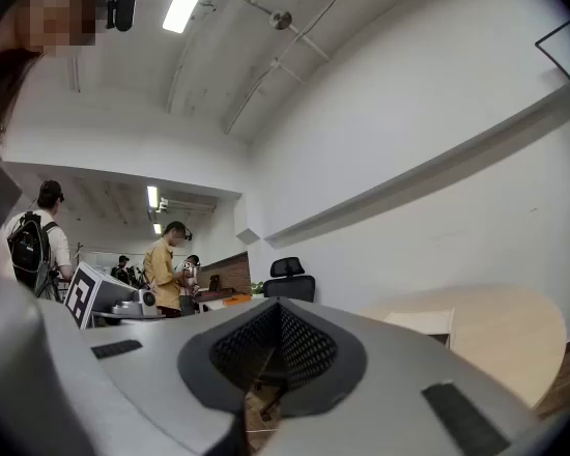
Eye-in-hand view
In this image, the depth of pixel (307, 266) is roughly 1.50 meters.
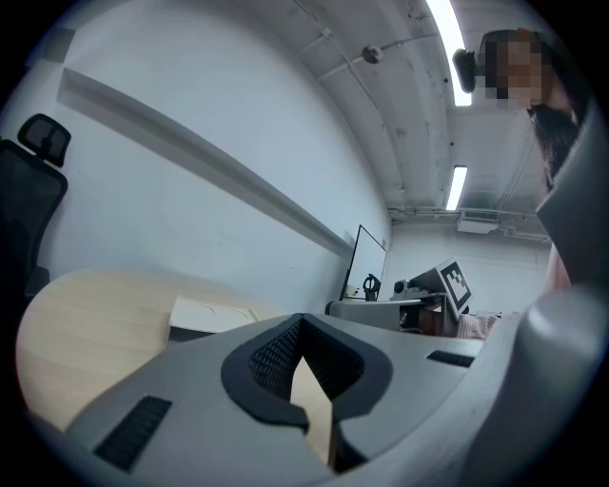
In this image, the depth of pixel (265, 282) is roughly 1.09 meters.
